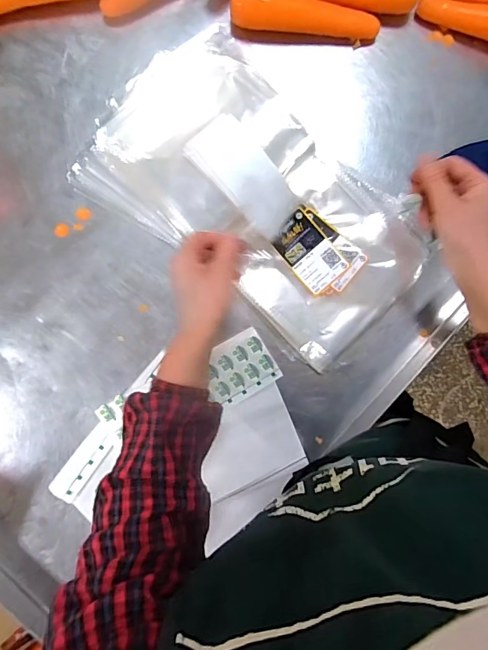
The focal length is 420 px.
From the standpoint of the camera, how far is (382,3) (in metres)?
0.48

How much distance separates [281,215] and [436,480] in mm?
319

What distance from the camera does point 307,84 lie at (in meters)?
0.49

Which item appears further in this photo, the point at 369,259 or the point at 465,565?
the point at 369,259

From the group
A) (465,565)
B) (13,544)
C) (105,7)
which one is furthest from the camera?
(13,544)

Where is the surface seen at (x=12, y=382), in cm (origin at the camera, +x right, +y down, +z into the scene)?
(-28.7, 6.6, 55.2)

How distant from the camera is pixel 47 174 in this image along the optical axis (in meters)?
0.52

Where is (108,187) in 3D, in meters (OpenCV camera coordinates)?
(-0.173, -0.177, 0.520)

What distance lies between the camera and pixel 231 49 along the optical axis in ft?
1.60

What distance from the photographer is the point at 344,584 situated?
27.8 cm

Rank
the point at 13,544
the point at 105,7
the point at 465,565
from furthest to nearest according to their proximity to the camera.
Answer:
the point at 13,544 > the point at 105,7 > the point at 465,565

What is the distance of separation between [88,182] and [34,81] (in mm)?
149

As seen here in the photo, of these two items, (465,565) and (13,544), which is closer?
(465,565)

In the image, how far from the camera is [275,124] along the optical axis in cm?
47.7

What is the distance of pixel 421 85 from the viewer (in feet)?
1.64

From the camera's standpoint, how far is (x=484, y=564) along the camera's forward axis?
0.26m

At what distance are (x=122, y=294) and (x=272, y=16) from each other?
0.40m

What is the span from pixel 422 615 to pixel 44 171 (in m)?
0.57

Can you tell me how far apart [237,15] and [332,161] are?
8.64 inches

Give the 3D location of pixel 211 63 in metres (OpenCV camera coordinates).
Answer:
(-0.042, -0.330, 0.488)

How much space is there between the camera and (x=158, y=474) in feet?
1.24

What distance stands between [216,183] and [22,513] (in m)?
0.46
